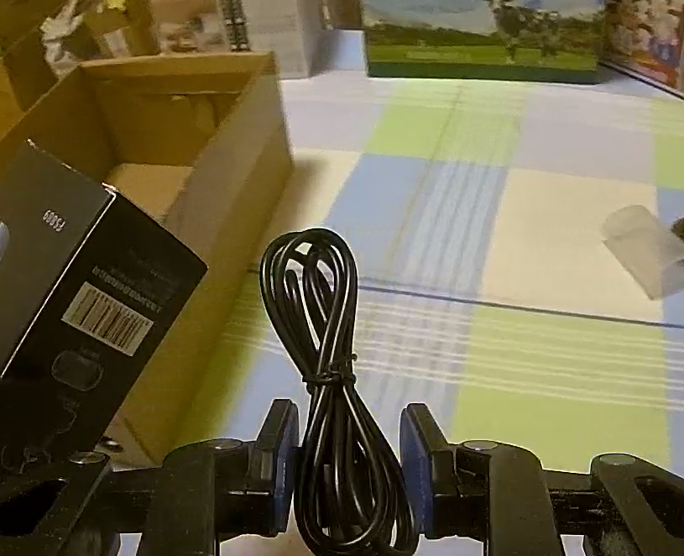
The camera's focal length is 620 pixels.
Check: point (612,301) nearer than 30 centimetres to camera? no
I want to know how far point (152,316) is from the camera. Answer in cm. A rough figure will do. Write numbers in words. eighteen centimetres
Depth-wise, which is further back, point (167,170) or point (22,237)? point (167,170)
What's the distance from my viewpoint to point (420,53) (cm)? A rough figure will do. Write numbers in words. sixty-nine centimetres
